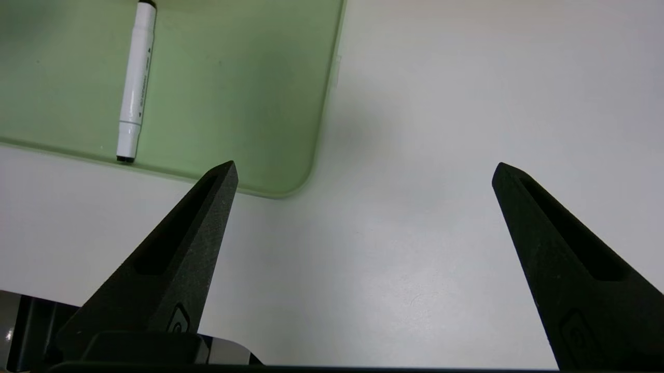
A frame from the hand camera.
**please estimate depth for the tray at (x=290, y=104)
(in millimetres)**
315 mm, roughly.

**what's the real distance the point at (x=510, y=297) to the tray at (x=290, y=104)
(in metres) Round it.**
Looks like 0.27 m.

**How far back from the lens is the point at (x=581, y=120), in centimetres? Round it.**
Roughly 30 cm.

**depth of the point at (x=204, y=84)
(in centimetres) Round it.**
I'd estimate 32 cm.

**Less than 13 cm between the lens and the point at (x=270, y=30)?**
no

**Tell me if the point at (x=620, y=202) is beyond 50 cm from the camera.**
no

